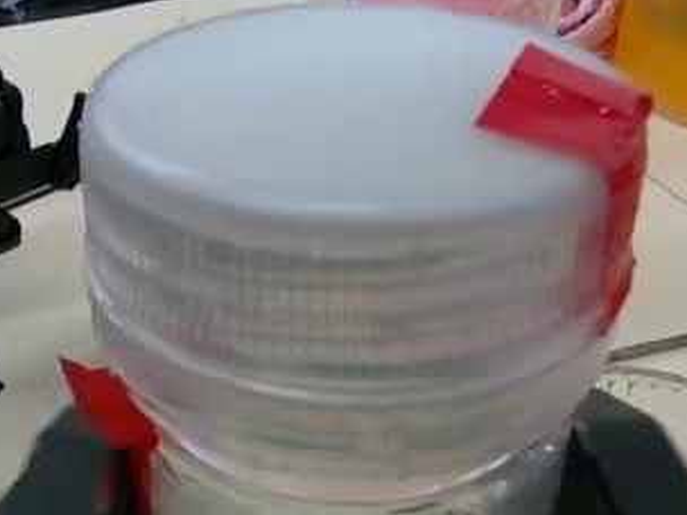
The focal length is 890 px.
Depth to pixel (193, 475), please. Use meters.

Approx. 0.068m.

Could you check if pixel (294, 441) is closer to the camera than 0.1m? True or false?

True.

